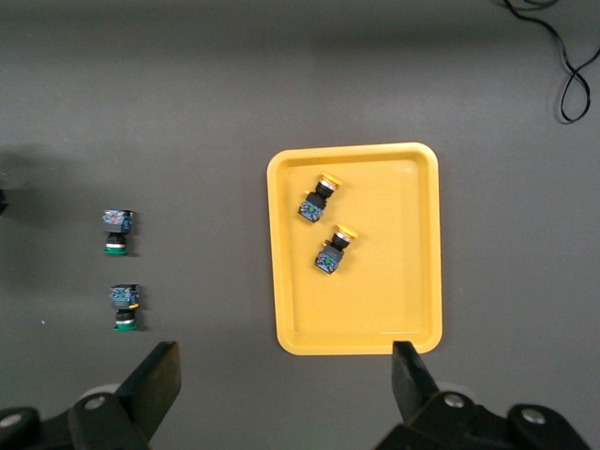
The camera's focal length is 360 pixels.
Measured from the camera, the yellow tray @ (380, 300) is 606 mm away.
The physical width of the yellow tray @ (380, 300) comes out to 268 mm.
